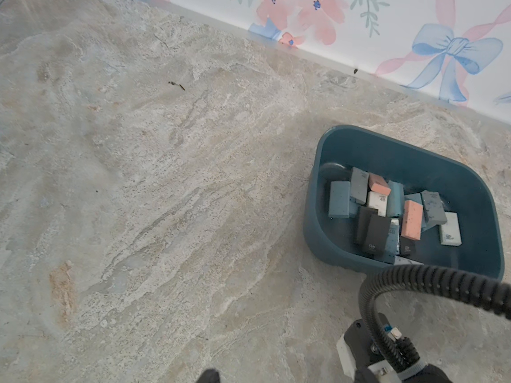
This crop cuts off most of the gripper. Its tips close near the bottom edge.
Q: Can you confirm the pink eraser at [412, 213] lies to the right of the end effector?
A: yes
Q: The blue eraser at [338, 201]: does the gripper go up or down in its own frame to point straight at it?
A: down
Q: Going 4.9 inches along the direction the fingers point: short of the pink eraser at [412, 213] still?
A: yes
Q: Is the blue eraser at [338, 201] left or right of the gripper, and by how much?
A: 2.4 inches right
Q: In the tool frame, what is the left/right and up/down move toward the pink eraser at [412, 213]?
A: 6.2 inches right; 3.5 inches down
